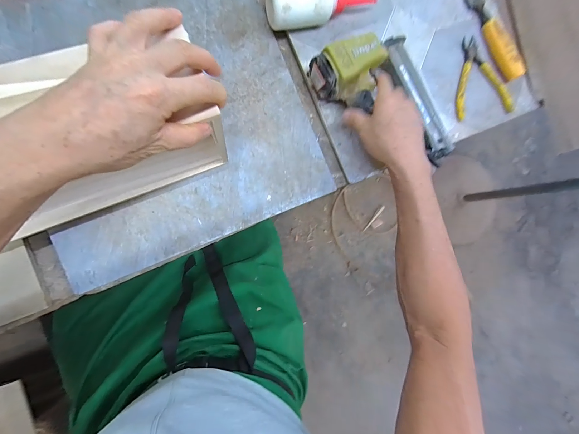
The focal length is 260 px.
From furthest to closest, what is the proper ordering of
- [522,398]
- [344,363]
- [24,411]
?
[522,398] → [344,363] → [24,411]

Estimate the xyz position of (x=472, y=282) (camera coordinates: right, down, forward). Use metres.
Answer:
(0.909, 0.326, 1.268)

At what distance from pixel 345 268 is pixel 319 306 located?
0.652ft

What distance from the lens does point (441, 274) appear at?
0.924ft

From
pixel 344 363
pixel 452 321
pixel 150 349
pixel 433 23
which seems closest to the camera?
pixel 452 321

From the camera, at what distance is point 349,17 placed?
1.394 feet

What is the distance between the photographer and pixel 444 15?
456mm

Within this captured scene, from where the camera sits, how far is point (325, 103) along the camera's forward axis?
1.368ft

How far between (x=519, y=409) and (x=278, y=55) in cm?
179.8

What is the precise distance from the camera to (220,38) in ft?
1.302

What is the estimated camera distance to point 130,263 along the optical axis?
0.353 metres

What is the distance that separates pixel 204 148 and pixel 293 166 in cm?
13.5

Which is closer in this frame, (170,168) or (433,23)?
(170,168)

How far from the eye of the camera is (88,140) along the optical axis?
6.41 inches

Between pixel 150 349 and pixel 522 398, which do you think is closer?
pixel 150 349

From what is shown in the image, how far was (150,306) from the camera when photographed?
0.455 m

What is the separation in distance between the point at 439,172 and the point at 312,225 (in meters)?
0.670

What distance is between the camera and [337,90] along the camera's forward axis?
1.230 ft

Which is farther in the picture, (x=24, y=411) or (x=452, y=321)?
(x=24, y=411)

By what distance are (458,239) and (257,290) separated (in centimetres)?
118.8

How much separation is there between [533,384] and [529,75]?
150.9 cm

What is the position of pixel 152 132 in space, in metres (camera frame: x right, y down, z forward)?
(-0.099, -0.061, 0.185)

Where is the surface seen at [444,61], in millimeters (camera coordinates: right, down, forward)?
(274, -276, 452)
